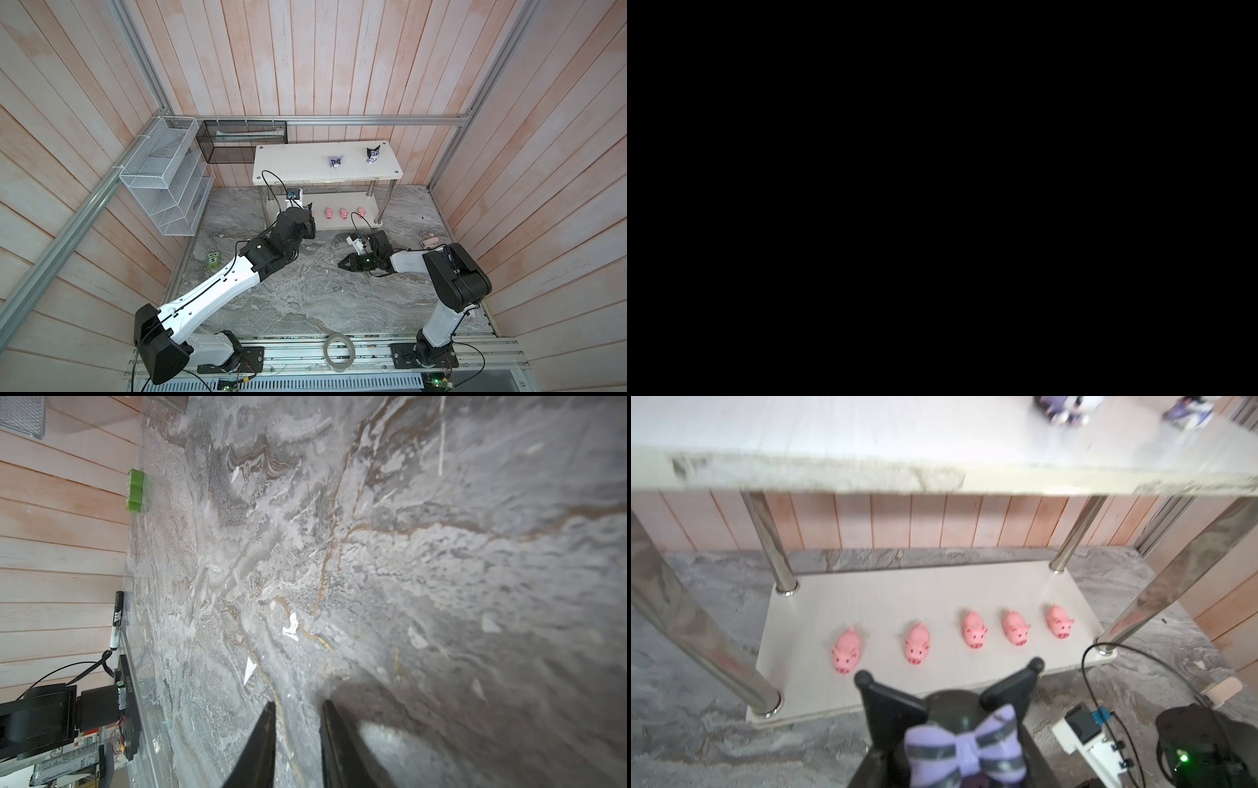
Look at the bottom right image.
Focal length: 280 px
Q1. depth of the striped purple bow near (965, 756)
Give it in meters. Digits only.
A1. 0.068

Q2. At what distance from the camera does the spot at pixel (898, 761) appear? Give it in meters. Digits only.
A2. 0.076

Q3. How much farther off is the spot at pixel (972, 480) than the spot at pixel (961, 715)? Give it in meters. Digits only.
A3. 0.060

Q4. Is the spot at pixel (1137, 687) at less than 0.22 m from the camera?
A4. No.

